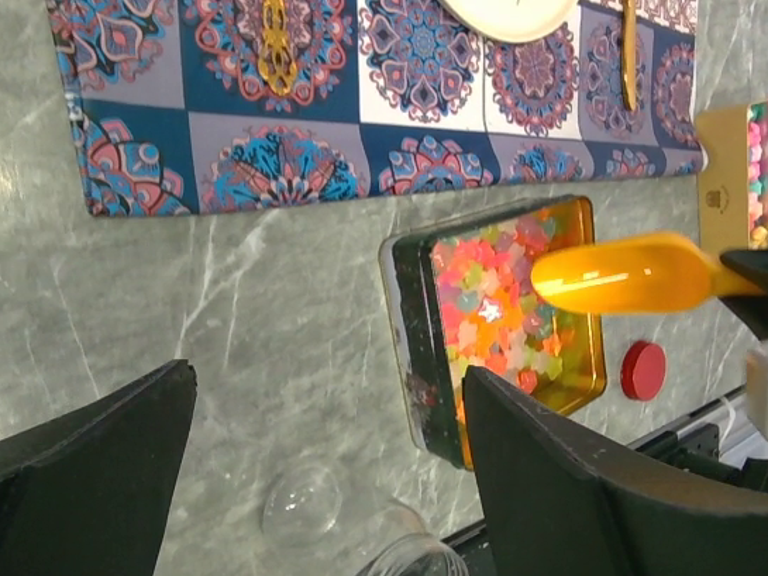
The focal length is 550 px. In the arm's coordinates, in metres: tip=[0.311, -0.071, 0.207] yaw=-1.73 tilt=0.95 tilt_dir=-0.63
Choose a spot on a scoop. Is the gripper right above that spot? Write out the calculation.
Scoop: pixel (657, 272)
Where the gripper would land: (158, 318)
Gap right in the image ≈ 0.297 m
Gap up in the image ≈ 0.030 m
Image right, in the arm's axes = (cos(yaw), sin(yaw)) = (cos(-1.73), sin(-1.73)) = (-0.159, -0.987)
Image up, in the arm's axes = (-sin(yaw), cos(yaw)) = (0.987, -0.159)
Move = gap right × image right + gap up × image up = 0.297 × (-0.159, -0.987) + 0.030 × (0.987, -0.159) = (-0.018, -0.298) m
Target = tip + move = (0.311, -0.071) + (-0.018, -0.298) = (0.293, -0.369) m
Length of the move = √((-0.018)² + (-0.298)²) = 0.299 m
Lined up (within 0.02 m)? 0.299 ≥ 0.02, so no
